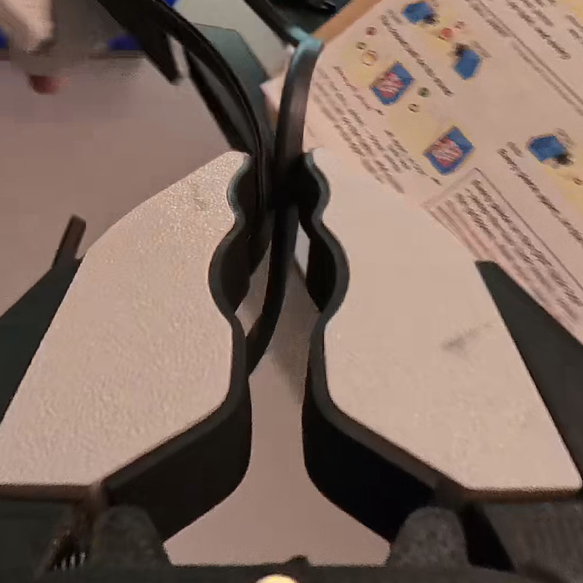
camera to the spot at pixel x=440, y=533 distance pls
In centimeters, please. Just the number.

6.4

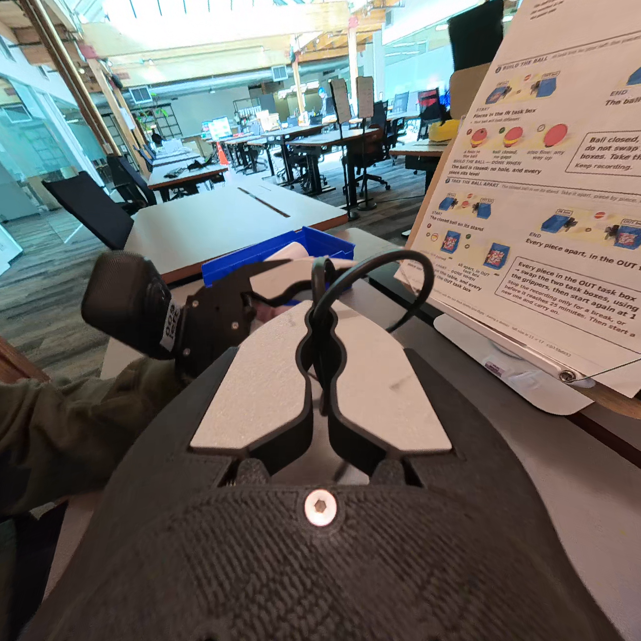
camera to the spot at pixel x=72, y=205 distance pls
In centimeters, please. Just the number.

101.7

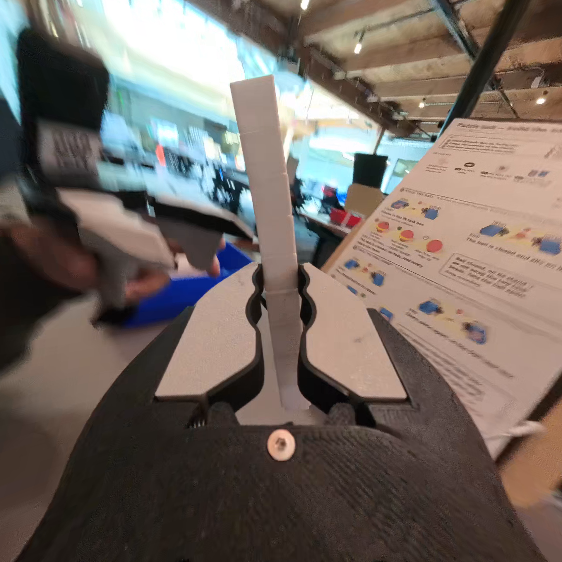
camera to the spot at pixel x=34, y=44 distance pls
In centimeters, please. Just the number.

13.2

